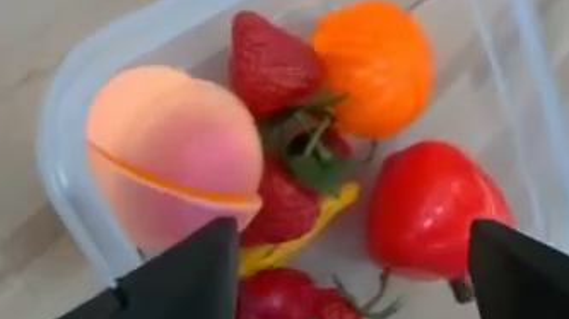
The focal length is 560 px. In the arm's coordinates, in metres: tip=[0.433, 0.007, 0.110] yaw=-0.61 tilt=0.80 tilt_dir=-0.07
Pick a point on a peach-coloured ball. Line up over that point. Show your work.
Peach-coloured ball: at (175, 144)
Spot straight below the gripper: (143, 210)
Offset right in the picture ≈ -0.014 m (as if seen from straight overhead; perspective puts the point's pixel right of the landing spot)
Offset up in the picture ≈ 0.021 m
Picture right, in the arm's axes = (cos(yaw), sin(yaw)) = (cos(-0.61), sin(-0.61)) = (0.820, -0.573)
Picture up, in the arm's axes = (-sin(yaw), cos(yaw)) = (0.573, 0.820)
Move = offset right × picture right + offset up × picture up = -0.014 × (0.820, -0.573) + 0.021 × (0.573, 0.820) = (0.001, 0.025) m
Goal = tip + move = (0.433, 0.007) + (0.001, 0.025) = (0.434, 0.032) m
Length of the move = √(0.001² + 0.025²) = 0.025 m
Lined up to begin with (within 0.02 m)? 0.025 ≥ 0.02, so no
